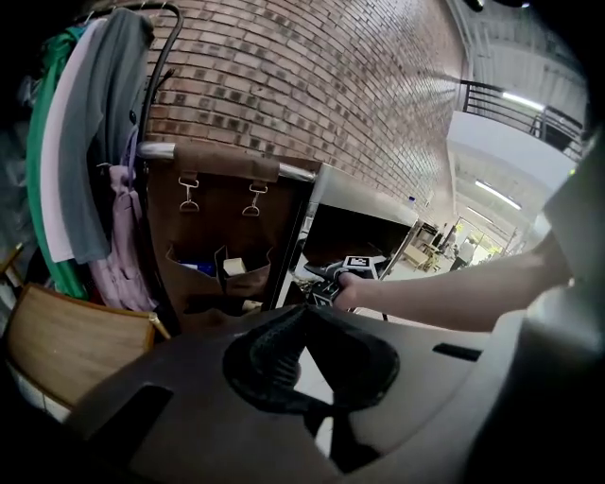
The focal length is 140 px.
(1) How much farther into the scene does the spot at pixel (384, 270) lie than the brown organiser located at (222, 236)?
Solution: 23.2 inches.
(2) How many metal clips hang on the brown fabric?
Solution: There are two metal clips.
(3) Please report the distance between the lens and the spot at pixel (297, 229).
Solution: 12.1 inches.
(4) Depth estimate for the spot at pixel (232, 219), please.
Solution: 9.5 inches.
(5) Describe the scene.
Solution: Clothes hang on a dark rack at the left, next to a brown hanging organiser with pockets. A person's arm reaches in from the right, holding a dark device. Behind them are a brick wall and a bright, high-ceilinged space with a railing.
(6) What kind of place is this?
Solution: An indoor room with a brick wall
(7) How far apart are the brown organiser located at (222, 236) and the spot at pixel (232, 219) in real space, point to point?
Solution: 1.6 inches.
